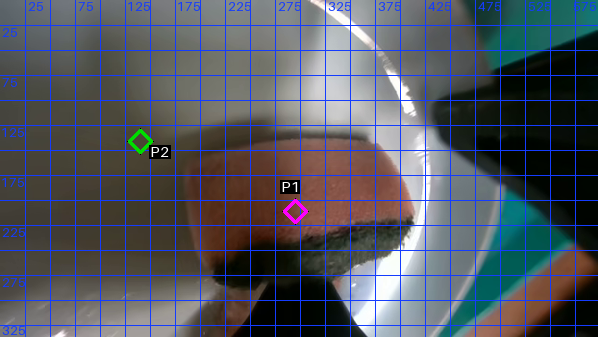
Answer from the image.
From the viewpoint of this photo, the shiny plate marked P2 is 2.6 inches away.
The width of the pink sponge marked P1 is 1.4 inches.
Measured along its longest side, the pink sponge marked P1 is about 2.2 inches.
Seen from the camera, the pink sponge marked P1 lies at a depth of 2.8 inches.
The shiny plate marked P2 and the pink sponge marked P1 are 1.5 inches apart.
